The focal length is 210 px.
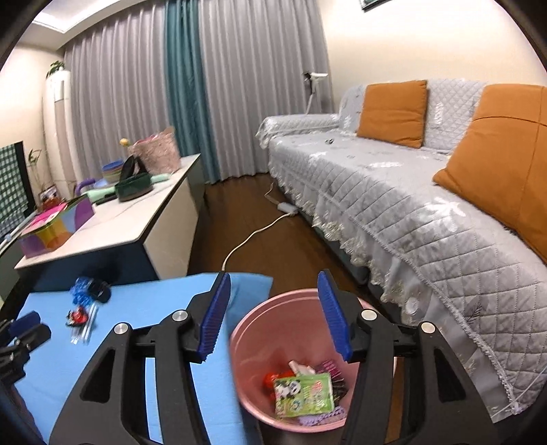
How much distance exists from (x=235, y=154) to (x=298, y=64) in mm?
1216

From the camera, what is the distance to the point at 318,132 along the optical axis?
5.277 ft

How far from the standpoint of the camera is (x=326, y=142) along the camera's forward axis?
3.354 ft

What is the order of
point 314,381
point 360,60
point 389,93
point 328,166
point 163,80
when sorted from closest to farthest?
point 314,381
point 328,166
point 389,93
point 360,60
point 163,80

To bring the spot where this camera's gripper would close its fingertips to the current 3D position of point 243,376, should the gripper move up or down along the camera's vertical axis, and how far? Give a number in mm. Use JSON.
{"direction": "down", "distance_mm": 231}

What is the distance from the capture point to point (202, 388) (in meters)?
0.18

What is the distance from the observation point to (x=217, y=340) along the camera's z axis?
249 mm

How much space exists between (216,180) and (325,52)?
74.86 inches

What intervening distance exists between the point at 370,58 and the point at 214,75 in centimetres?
146.3

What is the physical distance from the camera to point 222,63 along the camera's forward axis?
1599mm

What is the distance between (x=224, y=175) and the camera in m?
2.13

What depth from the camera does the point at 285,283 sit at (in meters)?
0.76

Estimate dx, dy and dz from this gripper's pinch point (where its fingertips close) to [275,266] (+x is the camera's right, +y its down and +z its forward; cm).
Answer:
(0.7, 13.5, 72.8)

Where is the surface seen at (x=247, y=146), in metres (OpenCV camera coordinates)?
(-0.267, -0.810, 2.070)

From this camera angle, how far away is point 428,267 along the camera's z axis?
1.018 ft

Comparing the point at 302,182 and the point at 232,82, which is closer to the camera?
the point at 302,182

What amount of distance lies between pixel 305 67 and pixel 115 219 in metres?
2.29

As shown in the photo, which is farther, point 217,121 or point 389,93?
point 217,121

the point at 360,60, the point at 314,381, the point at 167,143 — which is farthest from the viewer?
the point at 360,60

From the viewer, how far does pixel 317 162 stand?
30.06 inches

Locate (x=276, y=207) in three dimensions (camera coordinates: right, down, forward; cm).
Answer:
(2.2, -11.0, 137.9)

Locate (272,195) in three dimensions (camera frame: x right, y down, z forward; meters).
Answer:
(-0.003, -0.226, 1.607)

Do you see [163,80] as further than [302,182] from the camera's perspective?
Yes

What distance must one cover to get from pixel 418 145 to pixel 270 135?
1.08 metres

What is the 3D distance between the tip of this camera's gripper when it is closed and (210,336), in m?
0.06

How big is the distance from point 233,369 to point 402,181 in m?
0.49

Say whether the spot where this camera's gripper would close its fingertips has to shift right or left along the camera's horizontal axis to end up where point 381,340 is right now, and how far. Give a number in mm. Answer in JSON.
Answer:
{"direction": "right", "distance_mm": 38}
